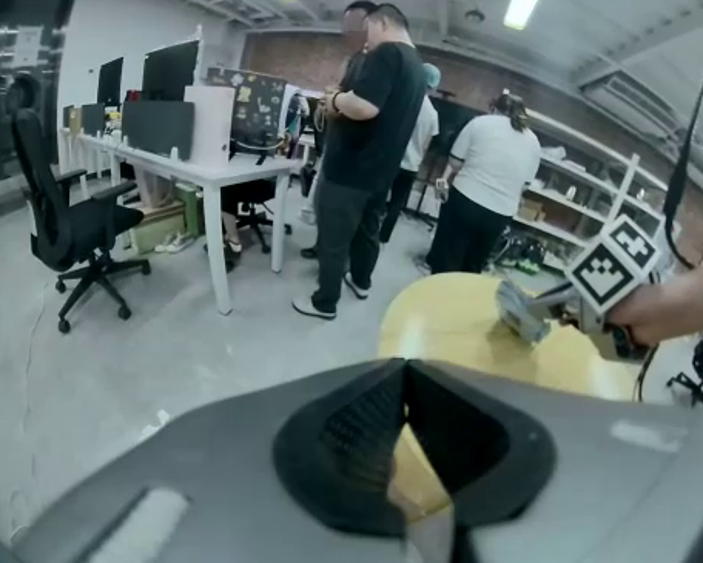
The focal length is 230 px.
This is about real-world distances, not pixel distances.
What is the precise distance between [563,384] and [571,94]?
398.3cm

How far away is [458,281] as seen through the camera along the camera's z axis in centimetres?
56.1

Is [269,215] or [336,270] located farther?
[269,215]

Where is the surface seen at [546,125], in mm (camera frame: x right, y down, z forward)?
(2337, -1880, 1804)

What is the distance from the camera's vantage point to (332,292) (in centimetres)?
126.7

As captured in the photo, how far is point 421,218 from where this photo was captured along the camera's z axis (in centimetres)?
324.2

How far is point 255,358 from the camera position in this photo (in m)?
1.101

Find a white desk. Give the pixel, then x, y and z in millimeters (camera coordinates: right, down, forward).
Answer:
(199, 170), at (-636, -419, 830)

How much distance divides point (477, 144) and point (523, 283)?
1.944m

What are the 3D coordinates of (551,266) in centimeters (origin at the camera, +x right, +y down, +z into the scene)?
(286.7, -13.0, 261.0)

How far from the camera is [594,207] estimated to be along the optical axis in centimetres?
216.9

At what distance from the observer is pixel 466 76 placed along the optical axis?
2.172 meters

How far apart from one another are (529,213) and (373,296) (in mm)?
2303

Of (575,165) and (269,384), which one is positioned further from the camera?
(575,165)

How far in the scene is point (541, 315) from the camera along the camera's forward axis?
27.4 cm

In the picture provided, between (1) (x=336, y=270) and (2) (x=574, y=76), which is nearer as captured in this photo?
(1) (x=336, y=270)

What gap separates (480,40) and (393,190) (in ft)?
9.123

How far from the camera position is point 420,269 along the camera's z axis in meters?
2.061

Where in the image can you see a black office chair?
(76, 221)

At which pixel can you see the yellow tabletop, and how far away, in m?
(446,321), 0.436 m
